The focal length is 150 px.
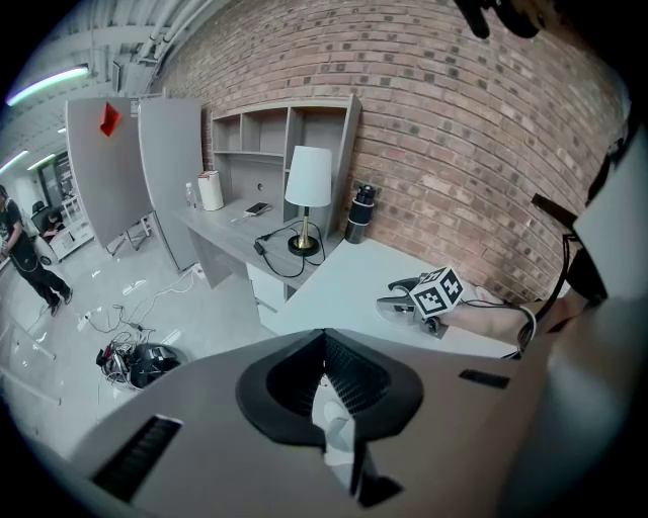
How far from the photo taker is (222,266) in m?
1.201

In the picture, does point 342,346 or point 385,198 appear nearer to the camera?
point 342,346

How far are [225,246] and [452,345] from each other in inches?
35.51

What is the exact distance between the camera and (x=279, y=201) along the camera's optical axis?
89.3 centimetres

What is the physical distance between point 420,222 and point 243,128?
990 millimetres

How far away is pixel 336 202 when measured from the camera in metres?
0.657

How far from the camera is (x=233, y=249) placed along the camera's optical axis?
56.7 centimetres

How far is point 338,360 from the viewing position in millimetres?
84

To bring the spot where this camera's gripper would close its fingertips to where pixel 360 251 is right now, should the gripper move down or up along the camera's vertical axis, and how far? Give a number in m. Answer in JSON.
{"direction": "up", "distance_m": 0.078}

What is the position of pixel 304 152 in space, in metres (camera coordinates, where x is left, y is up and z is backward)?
(0.055, 0.304, -0.391)

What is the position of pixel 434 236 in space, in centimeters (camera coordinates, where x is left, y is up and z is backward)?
(-51.0, 9.5, -60.6)

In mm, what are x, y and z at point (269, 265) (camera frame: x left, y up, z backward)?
(189, -30, -525)

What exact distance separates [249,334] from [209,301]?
0.475 meters

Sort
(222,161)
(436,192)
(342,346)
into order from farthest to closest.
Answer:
(222,161), (436,192), (342,346)

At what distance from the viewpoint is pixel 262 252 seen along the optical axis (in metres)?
0.563

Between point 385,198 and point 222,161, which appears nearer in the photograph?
point 385,198

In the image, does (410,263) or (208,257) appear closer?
(410,263)

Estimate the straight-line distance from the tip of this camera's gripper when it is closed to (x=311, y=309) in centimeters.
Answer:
30.7

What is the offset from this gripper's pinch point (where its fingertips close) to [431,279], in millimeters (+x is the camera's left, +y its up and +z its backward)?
(-202, 9, -149)

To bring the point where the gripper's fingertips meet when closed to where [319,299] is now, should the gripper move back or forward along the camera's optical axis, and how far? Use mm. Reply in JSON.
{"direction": "forward", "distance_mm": 319}

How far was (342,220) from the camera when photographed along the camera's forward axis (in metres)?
0.784

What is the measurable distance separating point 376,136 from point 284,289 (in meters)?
0.737

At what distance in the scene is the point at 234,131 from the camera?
2.478 ft

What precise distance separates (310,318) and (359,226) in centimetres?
43.2

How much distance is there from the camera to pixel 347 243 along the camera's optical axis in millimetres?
693

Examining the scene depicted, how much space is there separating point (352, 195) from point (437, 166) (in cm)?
39.2

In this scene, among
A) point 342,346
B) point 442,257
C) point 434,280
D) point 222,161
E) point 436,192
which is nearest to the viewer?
point 342,346
